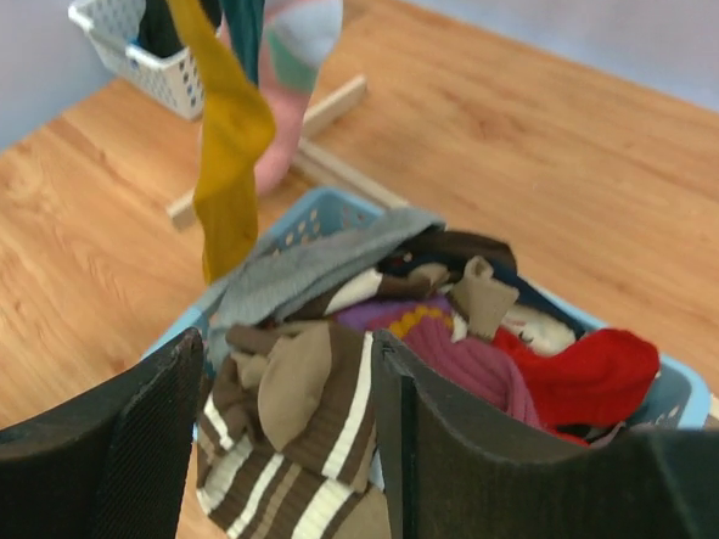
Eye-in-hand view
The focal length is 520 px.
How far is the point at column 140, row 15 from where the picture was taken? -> 65.7 centimeters
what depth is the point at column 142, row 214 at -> 52.0 centimeters
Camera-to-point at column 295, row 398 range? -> 27.9 centimeters
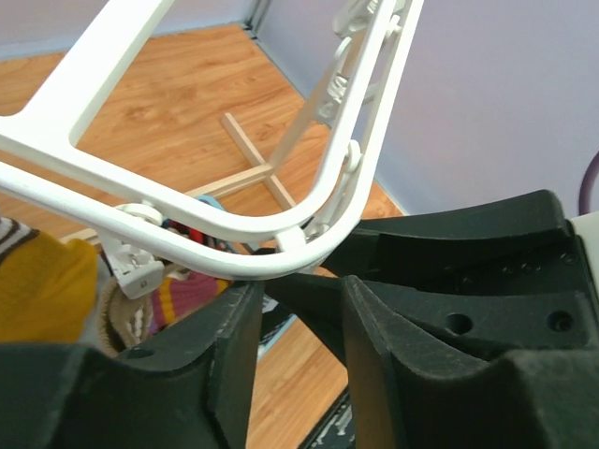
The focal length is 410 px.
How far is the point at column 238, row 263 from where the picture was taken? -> 12.4 centimeters
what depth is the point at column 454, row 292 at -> 18.1 centimeters
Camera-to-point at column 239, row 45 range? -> 89.2 centimeters
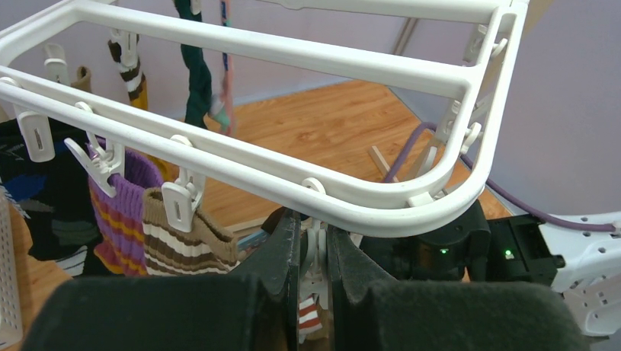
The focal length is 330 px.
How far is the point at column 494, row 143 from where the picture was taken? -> 12.7 centimeters
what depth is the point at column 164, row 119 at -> 15.2 centimeters
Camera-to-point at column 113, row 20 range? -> 24.0 centimeters
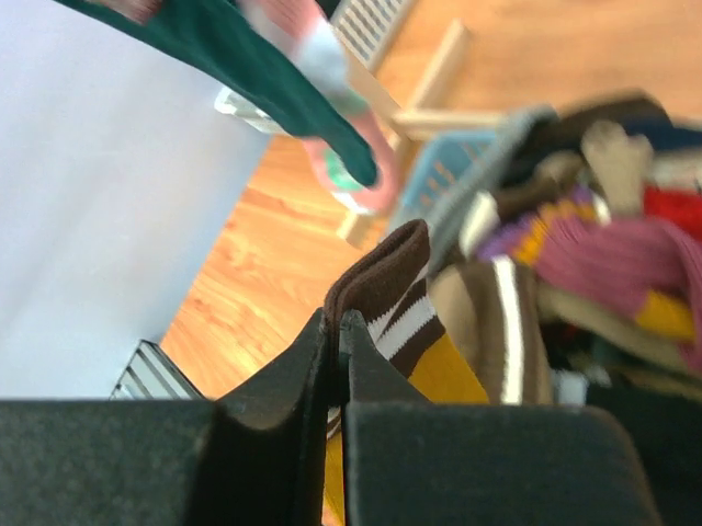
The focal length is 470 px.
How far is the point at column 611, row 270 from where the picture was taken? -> 19.9 centimeters
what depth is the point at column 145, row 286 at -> 71.1 centimeters
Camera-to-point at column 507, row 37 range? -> 48.8 centimeters
